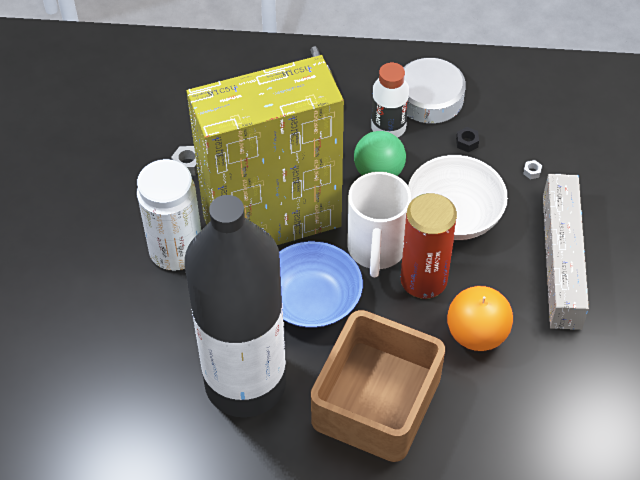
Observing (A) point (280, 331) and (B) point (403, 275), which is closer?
(A) point (280, 331)

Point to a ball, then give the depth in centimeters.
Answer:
(379, 154), 144.1 centimeters

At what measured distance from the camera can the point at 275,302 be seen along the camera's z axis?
3.835 feet

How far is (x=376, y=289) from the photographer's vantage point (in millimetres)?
1402

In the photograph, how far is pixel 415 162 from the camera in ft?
4.942

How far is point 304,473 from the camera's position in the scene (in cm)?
127.4

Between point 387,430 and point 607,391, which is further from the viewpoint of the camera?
point 607,391

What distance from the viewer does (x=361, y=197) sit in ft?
4.606

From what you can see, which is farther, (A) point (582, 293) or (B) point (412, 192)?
(B) point (412, 192)

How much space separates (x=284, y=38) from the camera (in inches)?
63.99

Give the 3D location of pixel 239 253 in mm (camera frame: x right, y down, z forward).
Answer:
(-71, 12, 1101)

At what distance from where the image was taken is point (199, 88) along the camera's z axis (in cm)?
127.9

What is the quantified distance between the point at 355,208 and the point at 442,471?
29.6cm

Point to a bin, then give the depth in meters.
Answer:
[377, 385], 1.328 meters

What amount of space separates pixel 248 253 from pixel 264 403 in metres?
0.249

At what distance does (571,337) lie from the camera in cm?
136.5

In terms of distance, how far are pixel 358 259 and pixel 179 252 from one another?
0.666ft

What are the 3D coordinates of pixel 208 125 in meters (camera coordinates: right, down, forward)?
(-0.112, -0.115, 1.250)

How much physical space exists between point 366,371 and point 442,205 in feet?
0.648
